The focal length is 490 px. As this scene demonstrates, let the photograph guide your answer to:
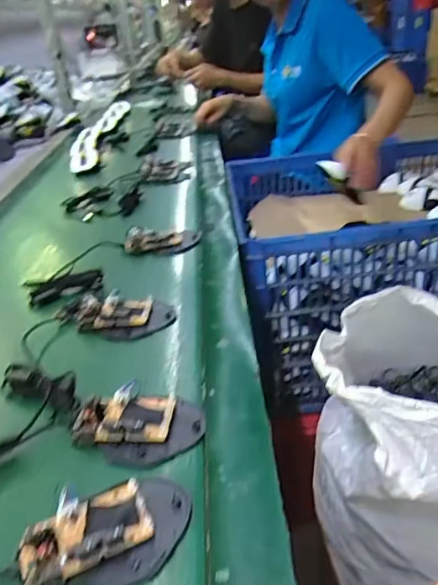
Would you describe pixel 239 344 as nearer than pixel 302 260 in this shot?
Yes

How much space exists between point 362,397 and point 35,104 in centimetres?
152.1

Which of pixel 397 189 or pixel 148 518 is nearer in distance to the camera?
pixel 148 518

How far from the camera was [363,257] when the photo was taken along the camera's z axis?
83.5 centimetres

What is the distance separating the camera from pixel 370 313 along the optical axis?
59.3 cm

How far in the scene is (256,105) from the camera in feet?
4.921

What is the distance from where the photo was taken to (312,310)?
873mm

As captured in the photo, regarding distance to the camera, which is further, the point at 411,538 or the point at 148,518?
the point at 411,538

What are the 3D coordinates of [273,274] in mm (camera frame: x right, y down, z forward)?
(100, -32, 890)

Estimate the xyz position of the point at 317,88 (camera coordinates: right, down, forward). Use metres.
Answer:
(0.246, -0.506, 1.226)

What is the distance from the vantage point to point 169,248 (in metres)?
0.701

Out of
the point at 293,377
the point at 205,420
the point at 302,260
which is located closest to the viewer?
the point at 205,420

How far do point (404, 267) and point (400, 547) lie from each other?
0.495 meters

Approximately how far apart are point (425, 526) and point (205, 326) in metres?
0.286

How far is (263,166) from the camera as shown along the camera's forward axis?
3.888 feet

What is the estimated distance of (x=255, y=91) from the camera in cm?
182.6

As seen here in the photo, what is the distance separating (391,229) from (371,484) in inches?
18.21

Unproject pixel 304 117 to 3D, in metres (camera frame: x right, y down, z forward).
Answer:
(0.207, -0.422, 1.194)

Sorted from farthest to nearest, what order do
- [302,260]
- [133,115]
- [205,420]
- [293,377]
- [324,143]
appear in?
1. [133,115]
2. [324,143]
3. [293,377]
4. [302,260]
5. [205,420]

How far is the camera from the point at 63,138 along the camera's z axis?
1549 mm

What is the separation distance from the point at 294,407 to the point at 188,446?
64.2 cm

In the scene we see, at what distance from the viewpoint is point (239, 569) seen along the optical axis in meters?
0.289

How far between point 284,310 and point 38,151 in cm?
101.6
